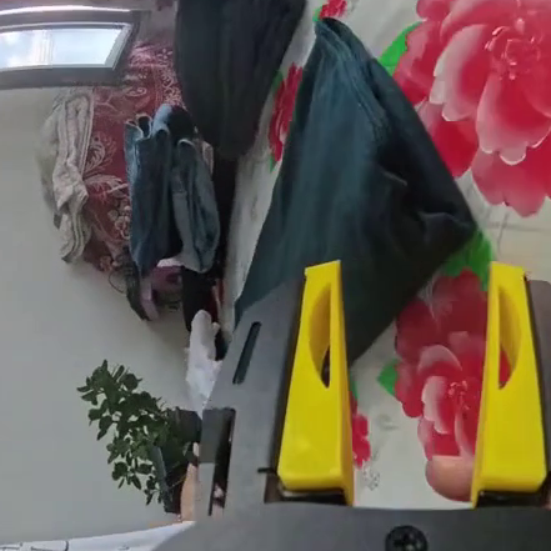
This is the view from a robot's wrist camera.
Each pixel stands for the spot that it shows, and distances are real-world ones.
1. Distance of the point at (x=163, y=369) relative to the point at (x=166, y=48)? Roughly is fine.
About 168 cm.
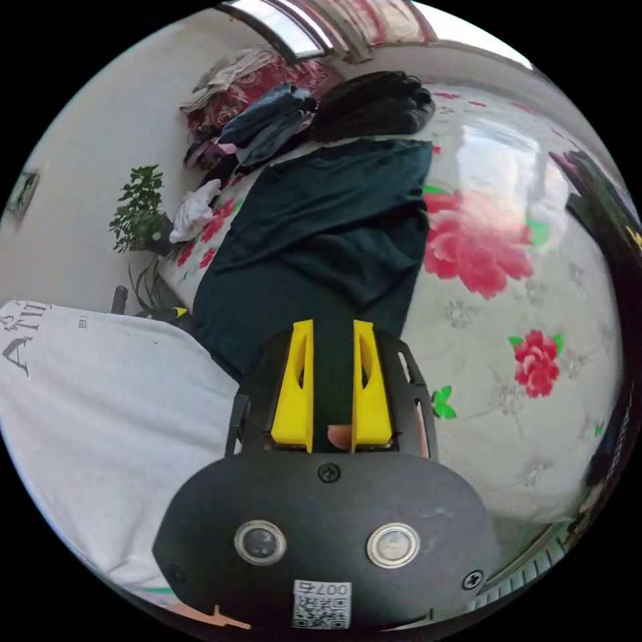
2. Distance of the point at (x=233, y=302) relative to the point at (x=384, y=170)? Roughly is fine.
About 50 cm.
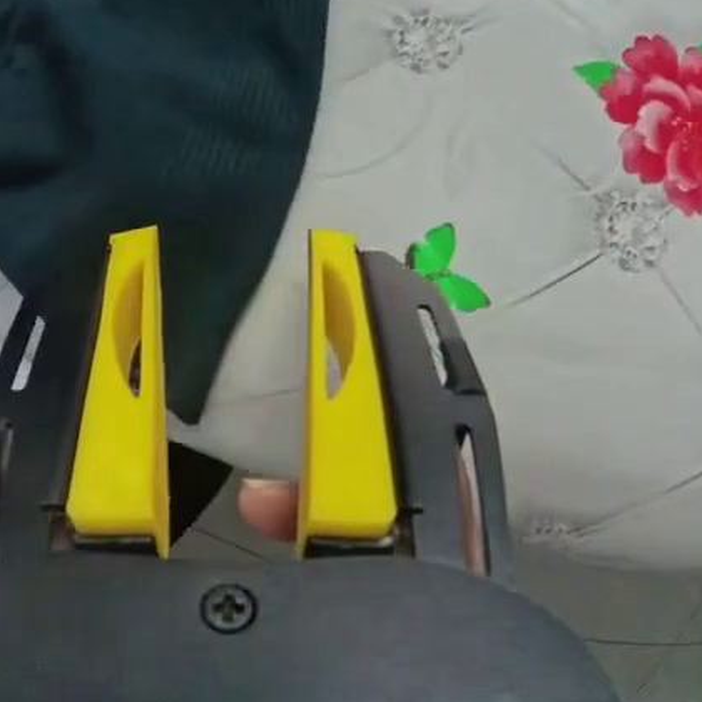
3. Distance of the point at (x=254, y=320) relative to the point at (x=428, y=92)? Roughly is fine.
About 15 cm.
